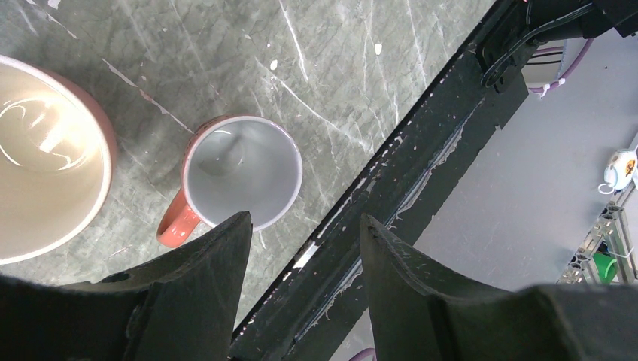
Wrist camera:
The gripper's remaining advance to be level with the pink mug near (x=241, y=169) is 4 in.
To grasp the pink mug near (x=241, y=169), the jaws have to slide left.
